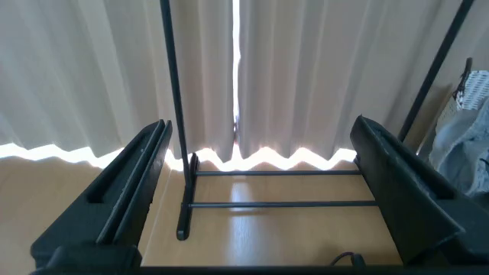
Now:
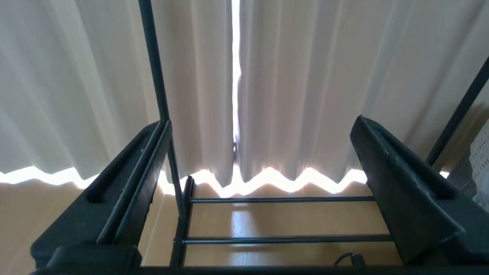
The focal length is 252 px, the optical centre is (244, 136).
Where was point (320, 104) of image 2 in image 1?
[310, 86]
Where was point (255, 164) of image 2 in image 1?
[253, 143]
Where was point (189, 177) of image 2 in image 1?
[193, 154]
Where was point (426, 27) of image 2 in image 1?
[398, 17]
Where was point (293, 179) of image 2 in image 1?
[287, 156]
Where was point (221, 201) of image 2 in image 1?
[223, 173]
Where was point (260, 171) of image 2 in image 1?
[257, 149]
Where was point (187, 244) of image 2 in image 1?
[193, 208]
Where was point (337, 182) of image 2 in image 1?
[327, 159]
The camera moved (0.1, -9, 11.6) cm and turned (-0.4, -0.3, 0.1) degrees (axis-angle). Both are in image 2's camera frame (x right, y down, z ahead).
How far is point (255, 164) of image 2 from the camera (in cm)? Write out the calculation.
Match in image 1: (253, 143)
Lens distortion: small
Without the rotation = (253, 143) rotated by (0.4, 0.3, -0.1) degrees = (254, 141)
Parallax in y = 141 − 164 = -23 px
Pixels from centre = 141 − 136 = 5 px
Depth = (focal length × move down − pixels from centre × move ahead) / parallax = (252 × (-9) − 5 × 11.6) / (-23) = (-2268 − 58) / (-23) = -2326 / (-23) = 101.1 cm
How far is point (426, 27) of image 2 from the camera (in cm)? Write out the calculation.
Match in image 1: (398, 17)
Lens distortion: small
Without the rotation = (398, 17) rotated by (0.4, 0.3, -0.1) degrees = (400, 14)
Parallax in x = 400 − 426 = -26 px
Pixels from centre = 400 − 244 = 156 px
Depth = (focal length × move right − pixels from centre × move ahead) / parallax = (252 × 0.1 − 156 × 11.6) / (-26) = (25.2 − 1809.6) / (-26) = -1784.4 / (-26) = 68.6 cm
